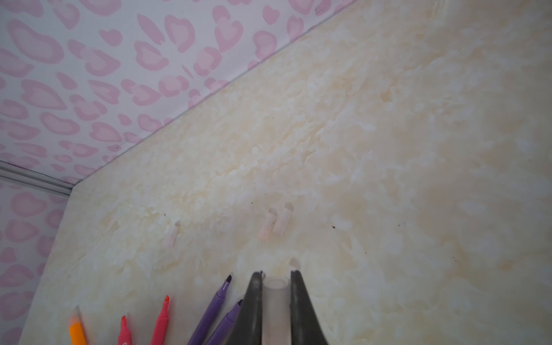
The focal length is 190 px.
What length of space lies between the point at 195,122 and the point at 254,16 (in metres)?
0.257

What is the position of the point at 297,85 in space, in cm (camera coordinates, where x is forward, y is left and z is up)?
(37.4, -4.6, 16.0)

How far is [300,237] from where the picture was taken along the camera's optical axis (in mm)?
258

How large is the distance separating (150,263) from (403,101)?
0.486 metres

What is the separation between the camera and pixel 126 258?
38.4 centimetres

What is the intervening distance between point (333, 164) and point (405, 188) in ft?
0.298

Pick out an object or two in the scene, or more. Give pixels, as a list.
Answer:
- clear pen cap [275, 301]

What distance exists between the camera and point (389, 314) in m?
0.192

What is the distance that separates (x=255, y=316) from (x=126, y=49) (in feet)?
1.787

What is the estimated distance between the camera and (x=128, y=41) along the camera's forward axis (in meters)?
0.399

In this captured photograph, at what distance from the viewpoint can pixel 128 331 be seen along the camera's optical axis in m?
0.309

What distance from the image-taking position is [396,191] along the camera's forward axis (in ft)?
0.761

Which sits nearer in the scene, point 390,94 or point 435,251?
point 435,251

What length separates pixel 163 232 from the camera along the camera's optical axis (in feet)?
1.213

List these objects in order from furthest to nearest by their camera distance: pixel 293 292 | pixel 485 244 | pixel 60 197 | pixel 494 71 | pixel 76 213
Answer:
pixel 60 197 > pixel 76 213 > pixel 494 71 > pixel 485 244 > pixel 293 292

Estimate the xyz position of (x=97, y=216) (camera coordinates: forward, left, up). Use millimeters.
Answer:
(492, 452, -102)

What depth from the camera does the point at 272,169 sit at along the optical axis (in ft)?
1.052
